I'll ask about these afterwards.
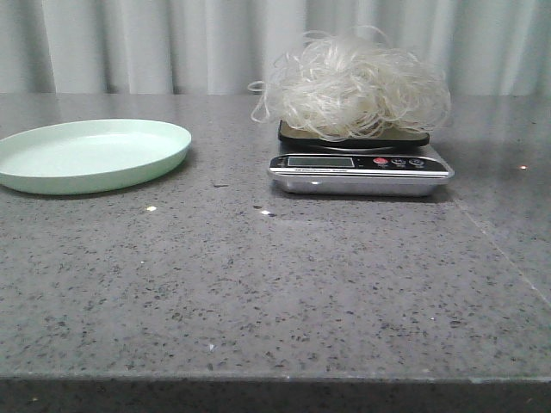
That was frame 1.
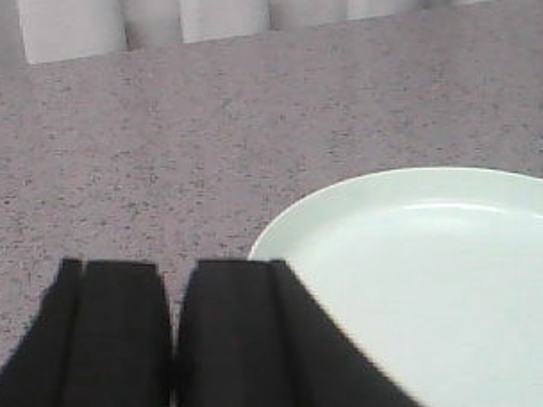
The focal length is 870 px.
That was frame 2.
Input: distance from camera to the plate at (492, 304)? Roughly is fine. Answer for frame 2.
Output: 16 inches
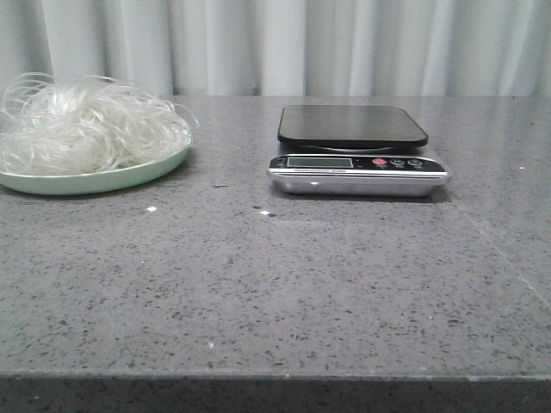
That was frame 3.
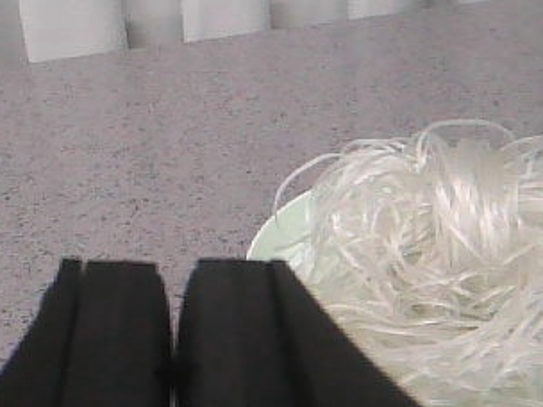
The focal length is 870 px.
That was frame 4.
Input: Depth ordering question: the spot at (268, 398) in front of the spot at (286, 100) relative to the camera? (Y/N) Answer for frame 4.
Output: Y
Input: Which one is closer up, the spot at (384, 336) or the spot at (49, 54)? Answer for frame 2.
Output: The spot at (384, 336)
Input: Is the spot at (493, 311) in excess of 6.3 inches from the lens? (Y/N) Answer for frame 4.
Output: Y
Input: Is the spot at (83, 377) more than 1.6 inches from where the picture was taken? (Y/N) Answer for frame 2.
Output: Y
